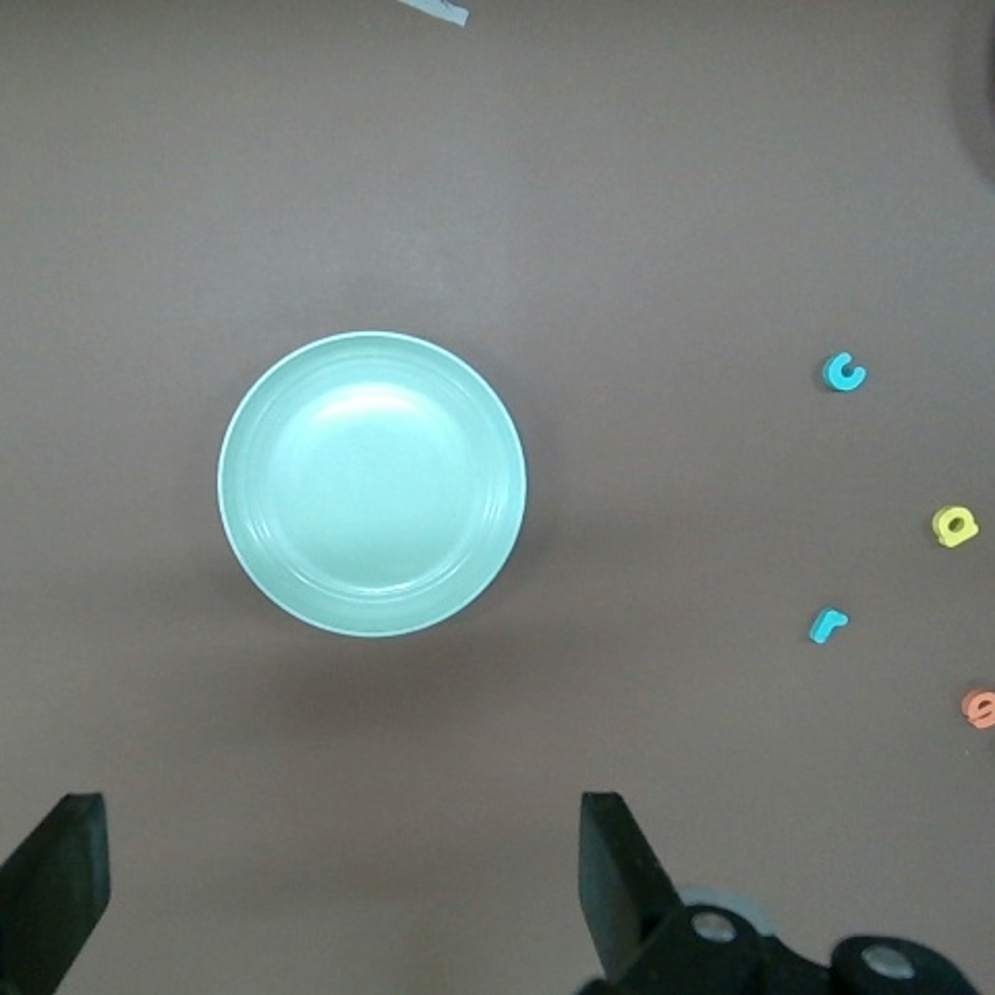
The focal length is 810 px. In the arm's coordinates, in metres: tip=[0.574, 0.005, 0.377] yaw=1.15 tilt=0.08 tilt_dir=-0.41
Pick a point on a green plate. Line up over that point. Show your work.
Green plate: at (374, 486)
Where the gripper would land: (380, 507)
Error right in the image: about -0.004 m
Error up in the image: about 0.015 m
Image right, in the arm's axes = (cos(yaw), sin(yaw)) = (cos(1.15), sin(1.15)) = (0.408, 0.913)
Image up, in the arm's axes = (-sin(yaw), cos(yaw)) = (-0.913, 0.408)
Move = error right * image right + error up * image up = -0.004 * (0.408, 0.913) + 0.015 * (-0.913, 0.408) = (-0.015, 0.002) m
Goal = tip + move = (0.574, 0.005) + (-0.015, 0.002) = (0.559, 0.007) m
Length of the move = sqrt((-0.015)^2 + 0.002^2) = 0.015 m
Lined up already (within 0.02 m)? 0.015 < 0.02, so yes
